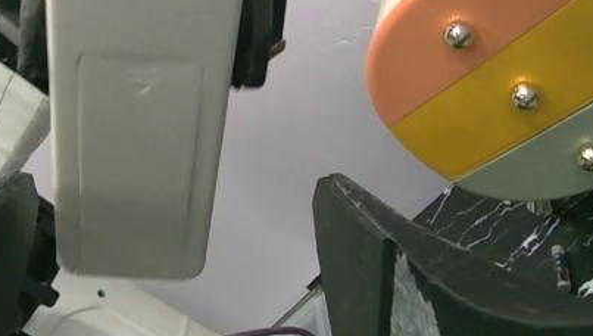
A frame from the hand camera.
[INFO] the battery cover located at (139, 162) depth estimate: 12.1 cm
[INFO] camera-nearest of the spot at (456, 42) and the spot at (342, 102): the spot at (456, 42)
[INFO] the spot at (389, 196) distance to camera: 82.0 cm
